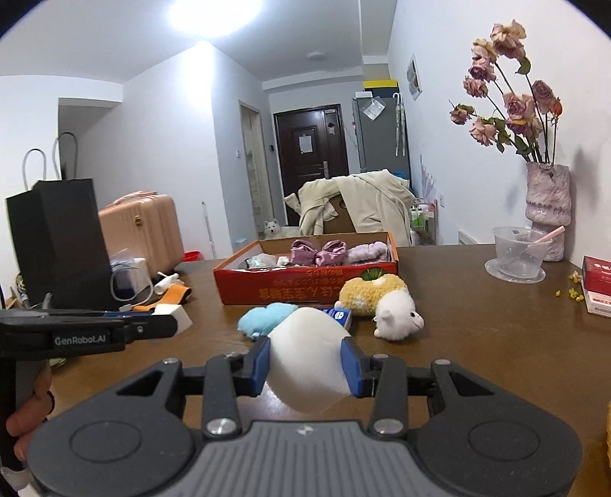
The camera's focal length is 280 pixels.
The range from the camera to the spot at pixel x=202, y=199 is 2899 millimeters.
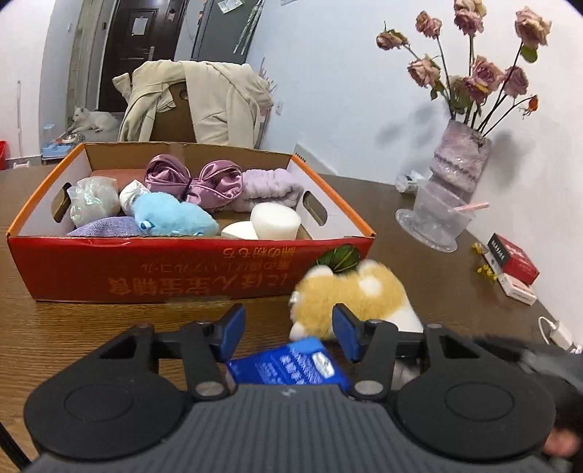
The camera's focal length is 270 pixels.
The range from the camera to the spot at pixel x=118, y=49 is 2743 millimeters.
